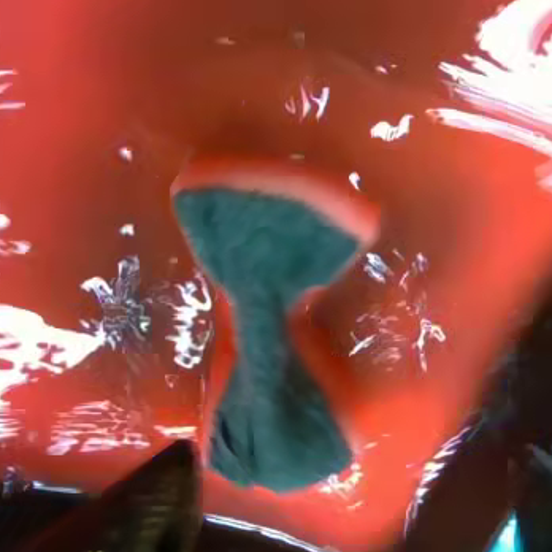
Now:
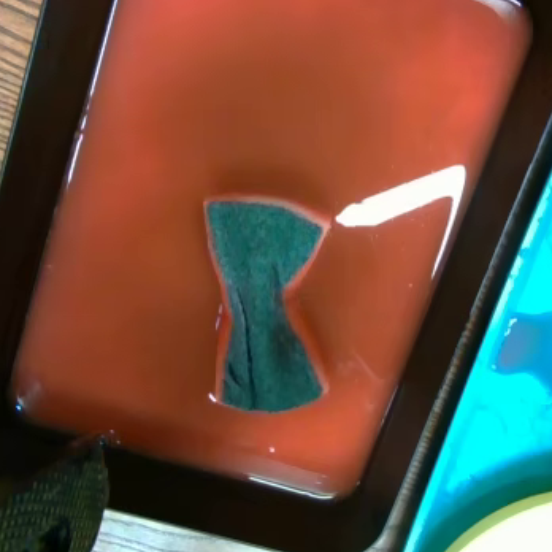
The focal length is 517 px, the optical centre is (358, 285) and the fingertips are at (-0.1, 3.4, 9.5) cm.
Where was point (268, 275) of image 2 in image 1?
[270, 309]
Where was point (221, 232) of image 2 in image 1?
[201, 240]
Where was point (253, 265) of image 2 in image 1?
[248, 297]
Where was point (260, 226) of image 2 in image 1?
[262, 234]
